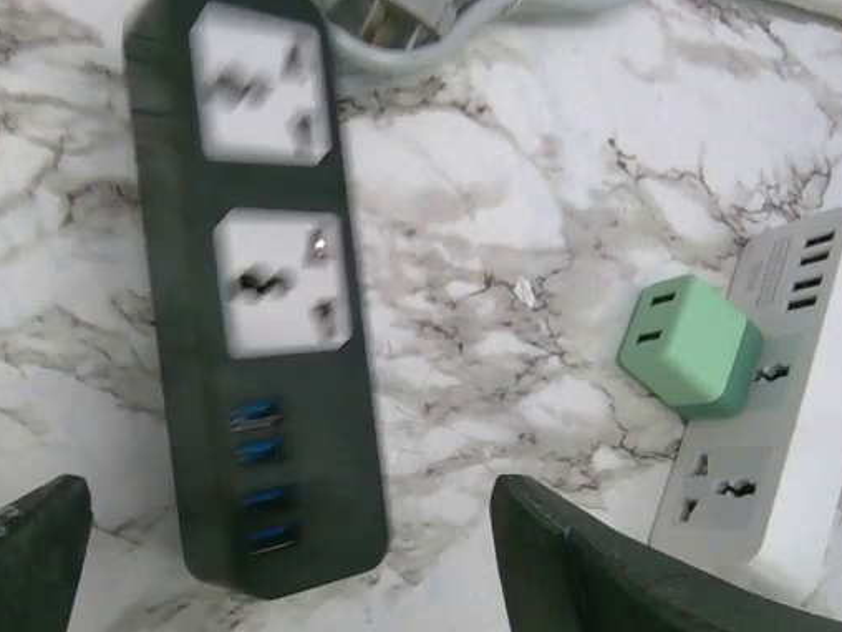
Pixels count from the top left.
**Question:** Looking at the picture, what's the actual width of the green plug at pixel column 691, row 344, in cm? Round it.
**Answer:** 5 centimeters

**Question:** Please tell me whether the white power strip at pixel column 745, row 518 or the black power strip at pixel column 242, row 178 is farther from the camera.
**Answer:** The white power strip

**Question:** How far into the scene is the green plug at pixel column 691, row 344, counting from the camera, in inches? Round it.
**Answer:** 11 inches

